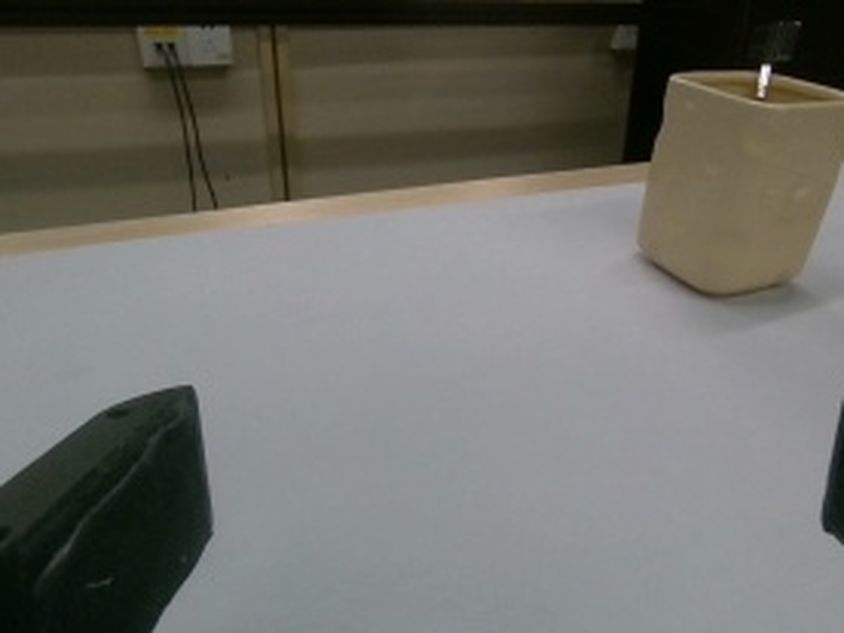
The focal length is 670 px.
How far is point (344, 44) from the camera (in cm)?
144.8
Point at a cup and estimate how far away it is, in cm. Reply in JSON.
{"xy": [747, 154], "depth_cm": 33.4}
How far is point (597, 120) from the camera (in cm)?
188.0
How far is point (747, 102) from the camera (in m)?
0.324
